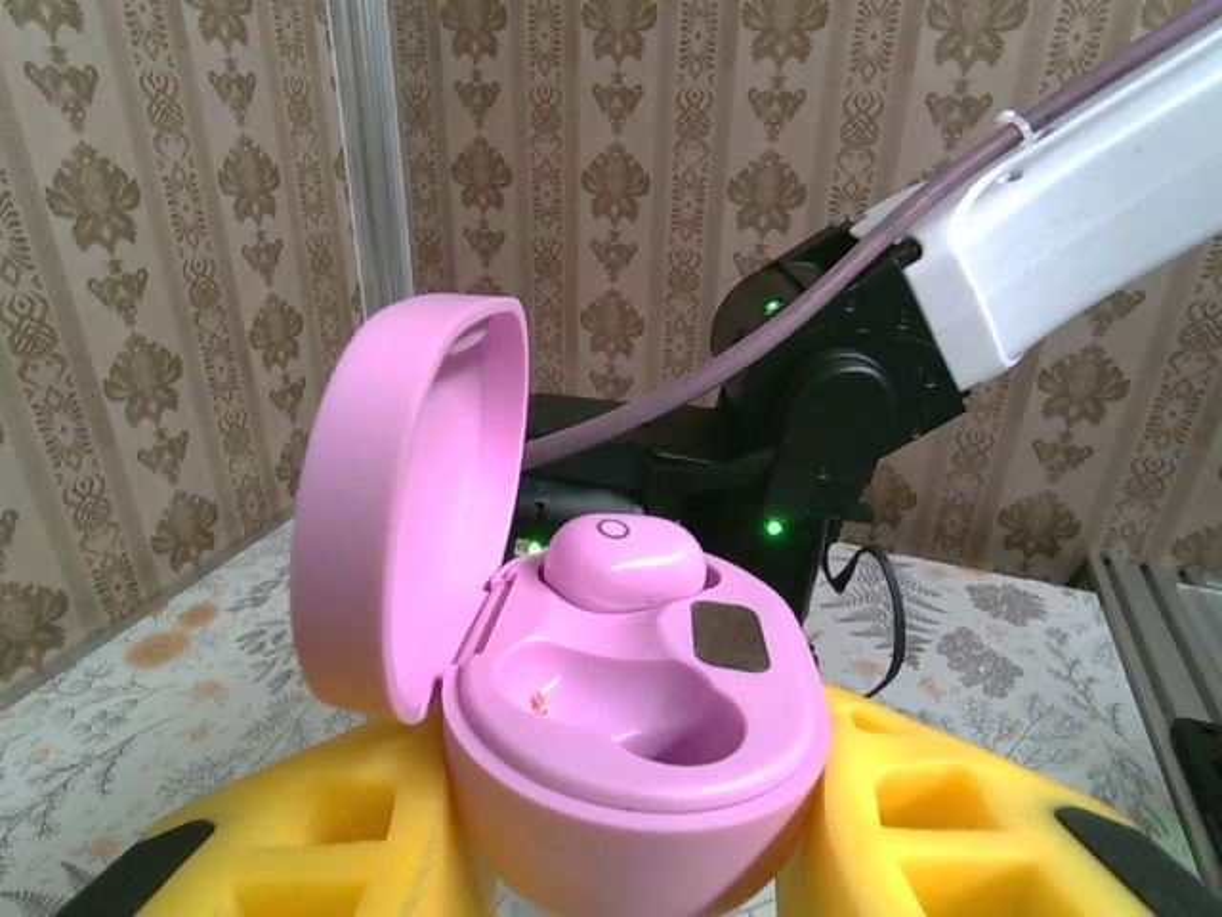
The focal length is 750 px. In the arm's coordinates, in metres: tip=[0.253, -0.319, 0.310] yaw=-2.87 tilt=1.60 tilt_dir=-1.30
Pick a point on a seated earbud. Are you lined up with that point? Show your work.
Seated earbud: pixel (621, 560)
Where the gripper would land, going straight down: (631, 732)
Error right in the picture: about -0.001 m
Error up in the picture: about 0.005 m
Picture right, in the arm's axes = (cos(yaw), sin(yaw)) = (cos(-2.87), sin(-2.87)) = (-0.963, -0.268)
Picture up, in the arm's axes = (-sin(yaw), cos(yaw)) = (0.268, -0.963)
Move = error right * picture right + error up * picture up = -0.001 * (-0.963, -0.268) + 0.005 * (0.268, -0.963) = (0.002, -0.005) m
Goal = tip + move = (0.253, -0.319) + (0.002, -0.005) = (0.255, -0.324) m
Length of the move = sqrt(0.002^2 + (-0.005)^2) = 0.005 m
Lined up (within 0.02 m)? 0.005 < 0.02, so yes
